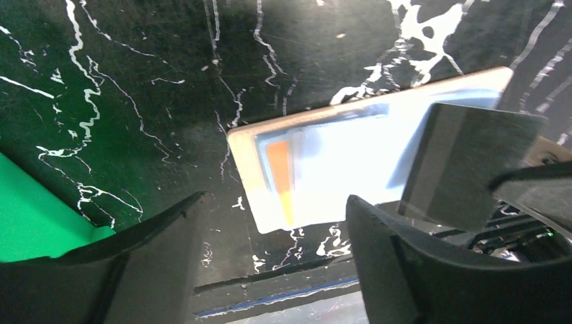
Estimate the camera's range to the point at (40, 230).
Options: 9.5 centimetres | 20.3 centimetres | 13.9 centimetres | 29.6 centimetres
13.9 centimetres

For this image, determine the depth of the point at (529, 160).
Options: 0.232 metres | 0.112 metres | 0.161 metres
0.161 metres

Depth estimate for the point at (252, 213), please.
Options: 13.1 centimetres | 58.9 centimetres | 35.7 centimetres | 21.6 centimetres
21.6 centimetres

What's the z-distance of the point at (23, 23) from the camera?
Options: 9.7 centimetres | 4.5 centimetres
9.7 centimetres

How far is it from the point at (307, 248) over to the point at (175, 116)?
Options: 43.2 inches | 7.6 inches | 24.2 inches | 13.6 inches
7.6 inches

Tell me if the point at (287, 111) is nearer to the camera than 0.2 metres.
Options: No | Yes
Yes

